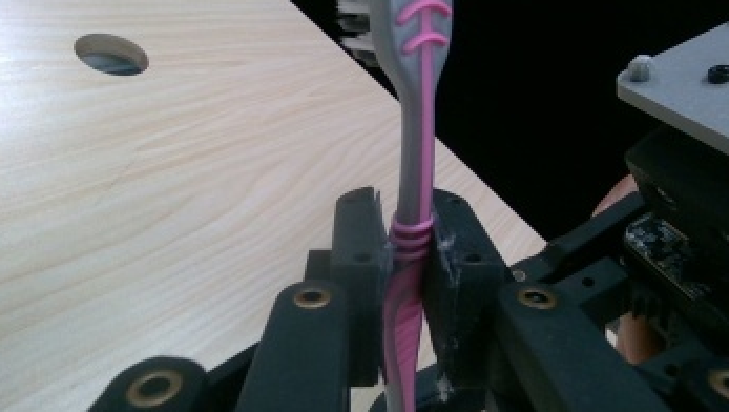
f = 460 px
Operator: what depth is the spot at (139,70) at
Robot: It's roughly 34.7 cm from the lens.
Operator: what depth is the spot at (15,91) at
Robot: It's roughly 27.4 cm from the lens.
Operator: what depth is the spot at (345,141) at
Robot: It's roughly 40.7 cm from the lens.
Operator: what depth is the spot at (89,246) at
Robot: It's roughly 23.7 cm from the lens.
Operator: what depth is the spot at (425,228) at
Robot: It's roughly 8.9 cm from the lens.
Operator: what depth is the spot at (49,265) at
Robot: It's roughly 22.1 cm from the lens.
